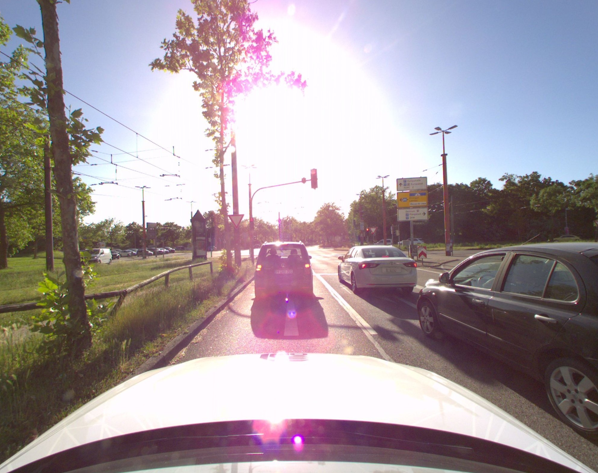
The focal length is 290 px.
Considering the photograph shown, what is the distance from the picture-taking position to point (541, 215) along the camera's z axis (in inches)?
2493

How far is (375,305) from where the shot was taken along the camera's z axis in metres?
7.37

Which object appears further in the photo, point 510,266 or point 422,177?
point 422,177

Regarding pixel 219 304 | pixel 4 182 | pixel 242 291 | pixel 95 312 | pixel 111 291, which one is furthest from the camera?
pixel 4 182

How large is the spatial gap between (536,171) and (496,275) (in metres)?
78.6

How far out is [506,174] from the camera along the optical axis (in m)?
67.1

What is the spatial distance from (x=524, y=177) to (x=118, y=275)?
259 ft

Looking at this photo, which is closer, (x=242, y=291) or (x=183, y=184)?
(x=242, y=291)

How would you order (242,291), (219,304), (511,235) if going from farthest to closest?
(511,235)
(242,291)
(219,304)

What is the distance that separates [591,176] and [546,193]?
12.3 metres

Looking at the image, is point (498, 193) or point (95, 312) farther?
point (498, 193)

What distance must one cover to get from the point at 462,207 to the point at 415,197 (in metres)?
46.0

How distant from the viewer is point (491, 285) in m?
3.59

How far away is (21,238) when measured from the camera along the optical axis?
95.2ft

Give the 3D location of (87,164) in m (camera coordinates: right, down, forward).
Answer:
(-2.75, -0.92, 3.60)

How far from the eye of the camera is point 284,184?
1775cm

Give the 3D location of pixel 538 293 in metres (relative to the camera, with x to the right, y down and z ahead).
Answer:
(2.60, 0.61, 3.35)

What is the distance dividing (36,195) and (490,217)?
254ft

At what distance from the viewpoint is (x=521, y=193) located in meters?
67.8

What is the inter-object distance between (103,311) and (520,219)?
73.5 metres

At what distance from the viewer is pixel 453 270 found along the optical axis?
4439mm

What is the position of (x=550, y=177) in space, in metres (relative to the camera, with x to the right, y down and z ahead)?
(50.80, -11.84, 63.18)

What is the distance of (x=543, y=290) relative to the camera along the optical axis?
3.32 metres
